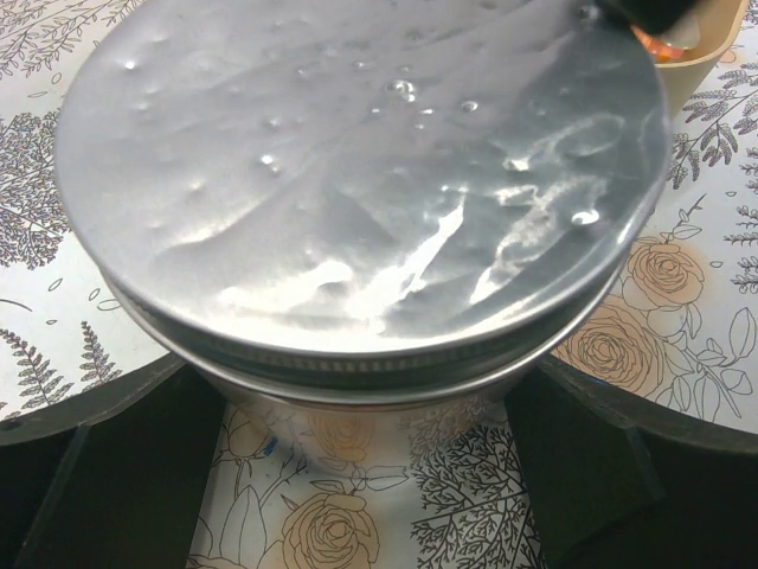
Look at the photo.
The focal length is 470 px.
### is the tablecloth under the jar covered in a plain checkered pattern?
no, it has a pattern of flowers and leaves rather than checks.

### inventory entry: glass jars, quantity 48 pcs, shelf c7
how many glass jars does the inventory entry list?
the entry lists 48 pcs of glass jars.

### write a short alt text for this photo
gripper around a jar on a floral tablecloth

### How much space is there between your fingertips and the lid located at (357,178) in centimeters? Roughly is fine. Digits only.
9

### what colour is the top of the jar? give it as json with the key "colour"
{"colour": "silver"}

